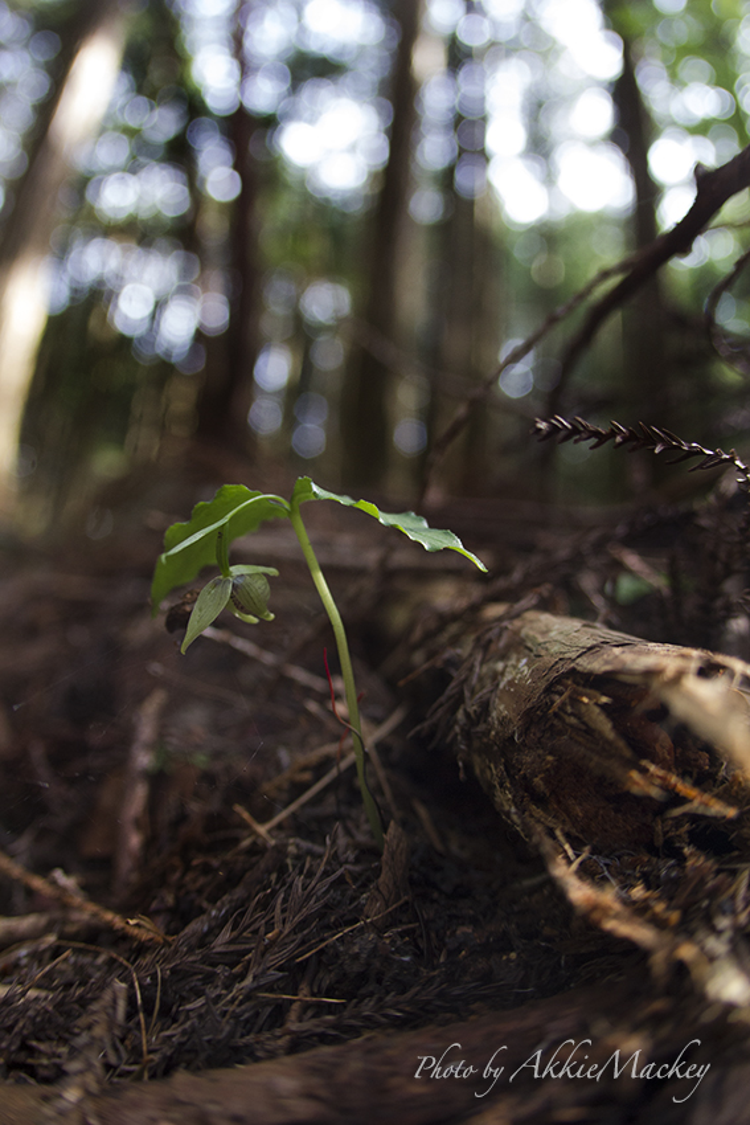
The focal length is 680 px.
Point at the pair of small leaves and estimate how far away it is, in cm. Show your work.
Pixel: (251, 514)
Edges: (164, 540), (455, 535)
Size in the image = √((455 − 164)² + (540 − 535)²) = 291 px
Physical size ≈ 7.0 cm
Distance from the camera = focal length × physical size / size in the image = 680 × 7.0 / 291 = 16.4 cm
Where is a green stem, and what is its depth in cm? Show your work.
Pixel: (343, 662)
Edges: (298, 503), (380, 847)
Size in the image = √((380 − 298)² + (847 − 503)²) = 354 px
Physical size ≈ 8.0 cm
Distance from the camera = focal length × physical size / size in the image = 680 × 8.0 / 354 = 15.4 cm
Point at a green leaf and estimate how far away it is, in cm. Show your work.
Pixel: (389, 519)
Edges: (295, 485), (486, 567)
Size in the image = √((486 − 295)² + (567 − 485)²) = 208 px
Physical size ≈ 4.6 cm
Distance from the camera = focal length × physical size / size in the image = 680 × 4.6 / 208 = 15.0 cm
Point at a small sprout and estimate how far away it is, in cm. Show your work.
Pixel: (254, 583)
Edges: (193, 511), (381, 826)
Size in the image = √((381 − 193)² + (826 − 511)²) = 367 px
Physical size ≈ 8.6 cm
Distance from the camera = focal length × physical size / size in the image = 680 × 8.6 / 367 = 15.9 cm
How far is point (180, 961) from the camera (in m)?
0.145
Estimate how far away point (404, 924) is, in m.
0.146
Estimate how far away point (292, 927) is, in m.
0.145
